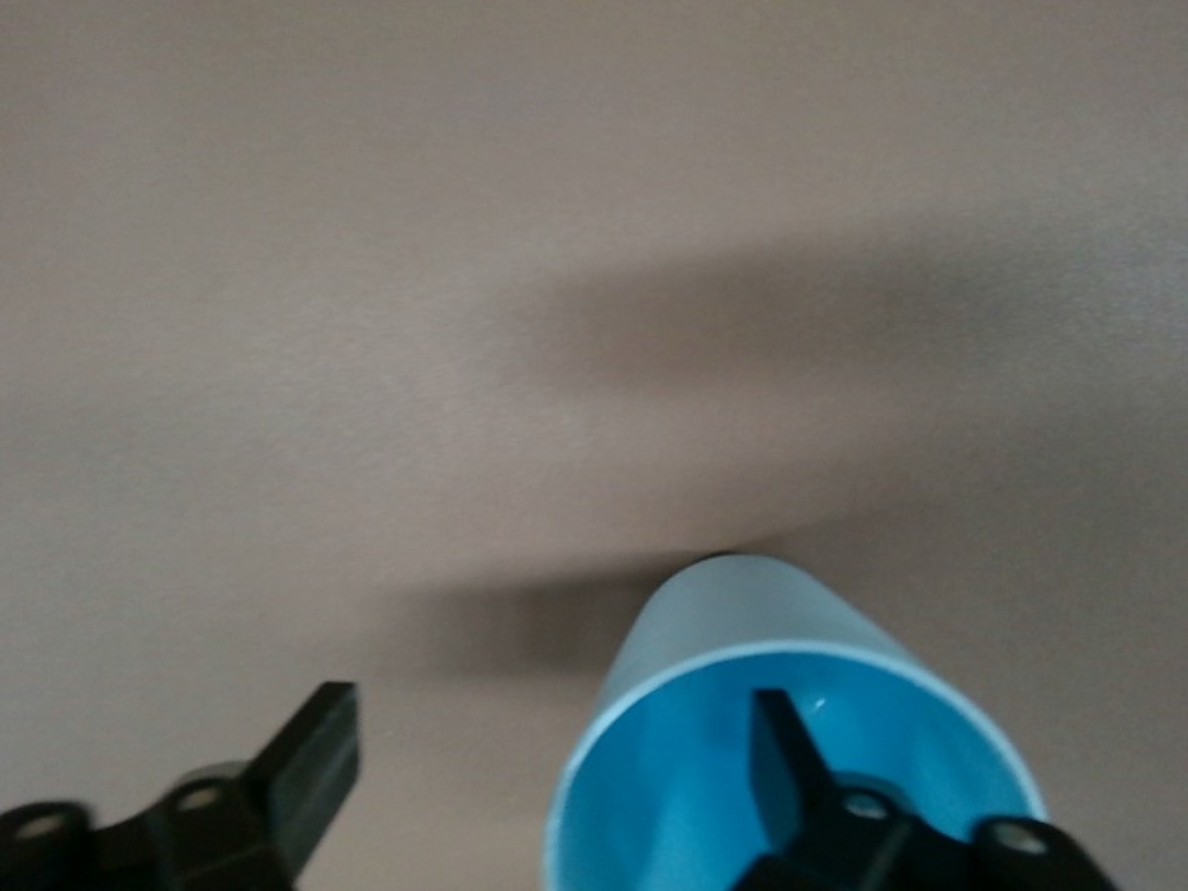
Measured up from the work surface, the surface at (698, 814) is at 2.9 cm.
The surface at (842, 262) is 0.0 cm above the work surface.
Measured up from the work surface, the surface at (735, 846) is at 3.6 cm.
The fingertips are 3.4 cm off the work surface.
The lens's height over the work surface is 18.6 cm.
